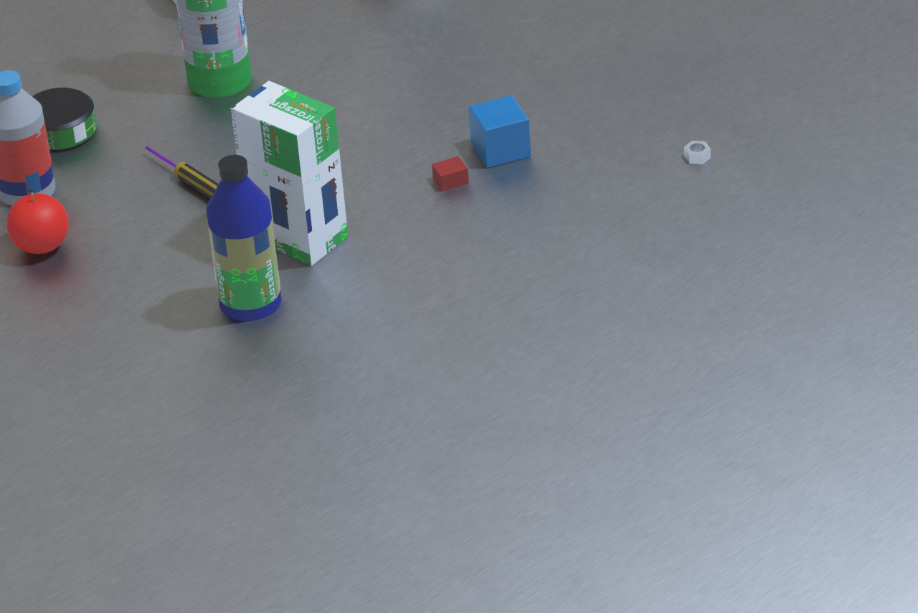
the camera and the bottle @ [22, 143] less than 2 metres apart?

No.

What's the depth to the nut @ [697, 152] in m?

3.53 metres.

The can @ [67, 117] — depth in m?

3.62 metres.

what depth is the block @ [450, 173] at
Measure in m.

3.51 metres.

